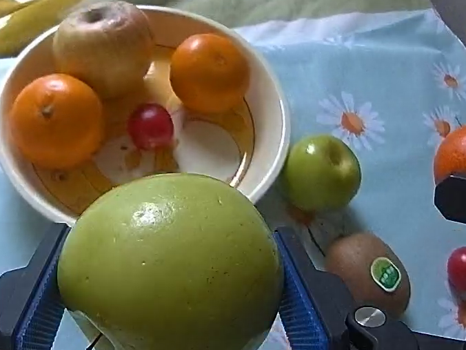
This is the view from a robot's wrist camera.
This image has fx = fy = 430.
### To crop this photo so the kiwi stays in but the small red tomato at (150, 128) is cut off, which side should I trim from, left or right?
Left.

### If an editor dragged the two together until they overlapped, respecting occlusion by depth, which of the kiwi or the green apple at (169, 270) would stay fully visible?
The green apple.

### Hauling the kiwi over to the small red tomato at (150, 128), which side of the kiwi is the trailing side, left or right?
Right.

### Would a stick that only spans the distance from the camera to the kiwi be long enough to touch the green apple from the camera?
Yes.

